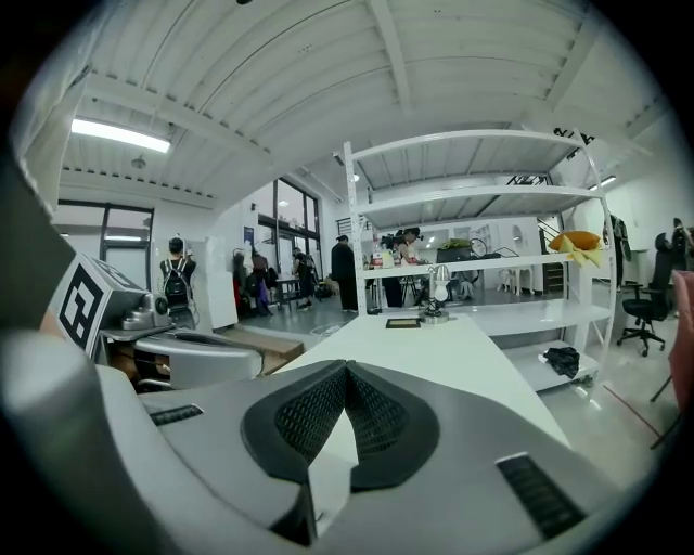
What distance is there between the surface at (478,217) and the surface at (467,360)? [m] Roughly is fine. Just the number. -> 1.3
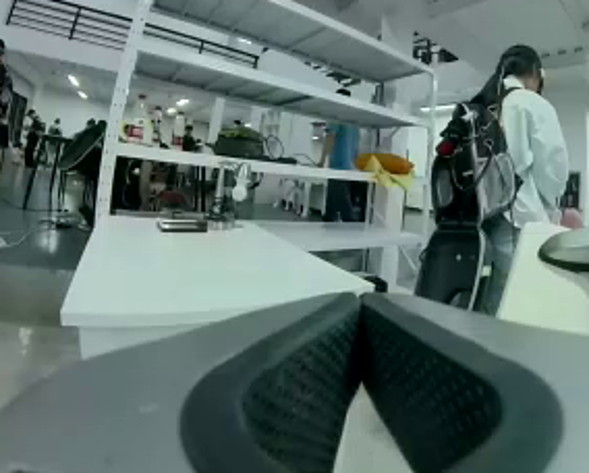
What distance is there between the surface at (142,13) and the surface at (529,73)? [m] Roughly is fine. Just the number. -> 1.5
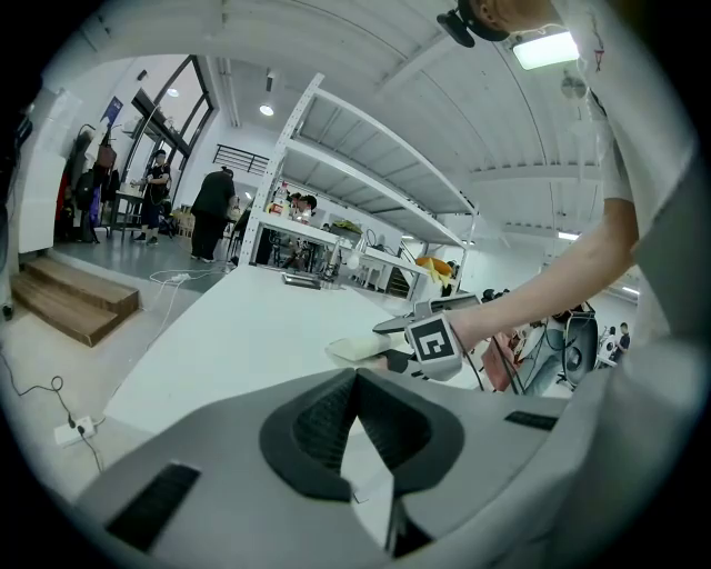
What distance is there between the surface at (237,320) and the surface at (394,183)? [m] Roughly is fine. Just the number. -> 1.8
